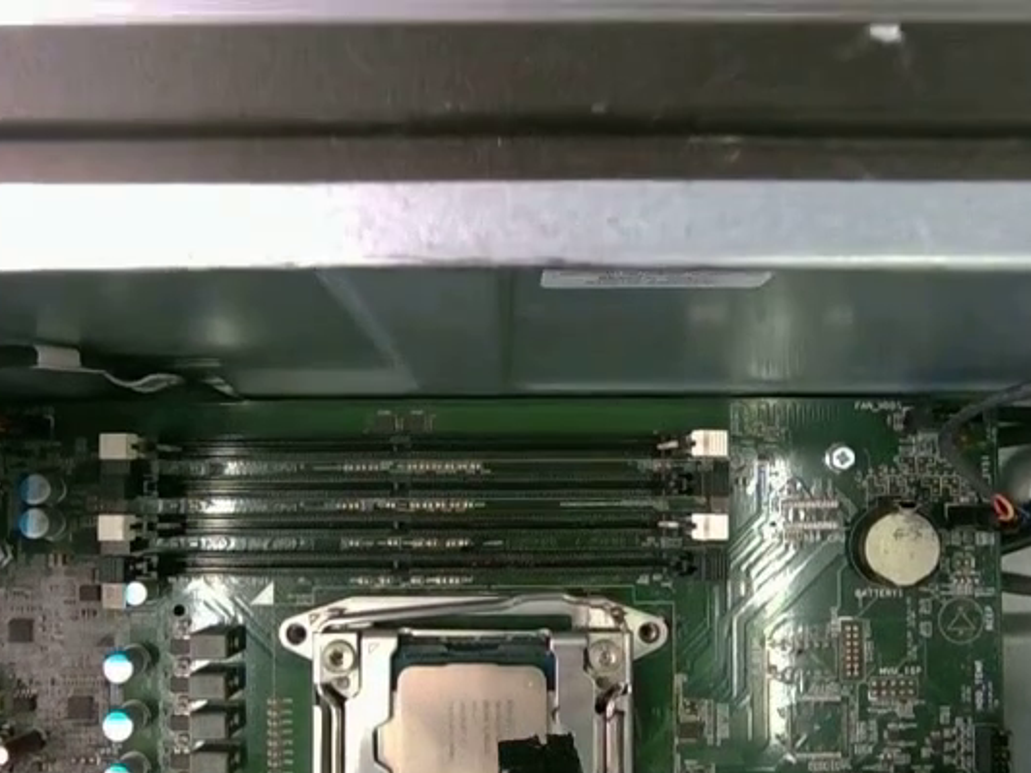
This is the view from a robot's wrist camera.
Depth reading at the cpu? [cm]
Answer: 19.7 cm
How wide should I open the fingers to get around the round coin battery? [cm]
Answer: 2.4 cm
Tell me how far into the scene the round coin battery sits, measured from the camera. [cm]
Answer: 20.0 cm
